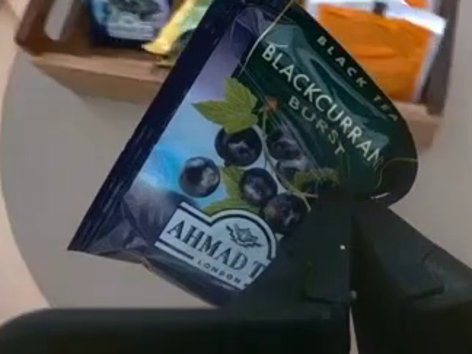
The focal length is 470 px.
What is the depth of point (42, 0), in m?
0.27
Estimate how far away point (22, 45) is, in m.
0.27
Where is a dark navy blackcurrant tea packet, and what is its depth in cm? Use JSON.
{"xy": [273, 127], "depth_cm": 11.0}
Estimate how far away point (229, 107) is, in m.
0.11
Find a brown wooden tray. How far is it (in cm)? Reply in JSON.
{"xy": [111, 73], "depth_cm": 26.8}
